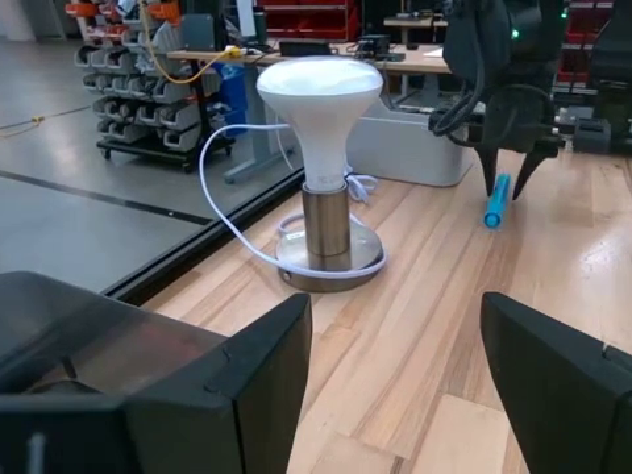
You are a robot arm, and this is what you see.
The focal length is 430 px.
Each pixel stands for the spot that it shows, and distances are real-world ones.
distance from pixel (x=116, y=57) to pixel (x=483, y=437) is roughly 344.7 centimeters
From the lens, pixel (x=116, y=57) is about 306.1 centimeters away.
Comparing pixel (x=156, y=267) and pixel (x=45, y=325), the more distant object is pixel (x=156, y=267).
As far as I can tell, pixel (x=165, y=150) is 326.8 centimeters from the camera.
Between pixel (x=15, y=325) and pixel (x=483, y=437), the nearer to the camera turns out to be pixel (x=483, y=437).
